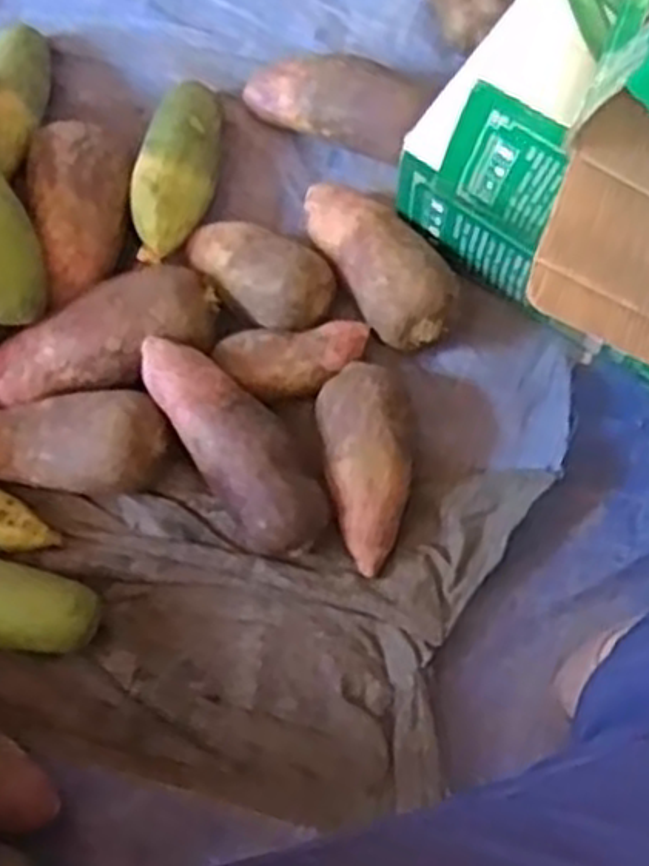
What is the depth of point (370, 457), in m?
0.748
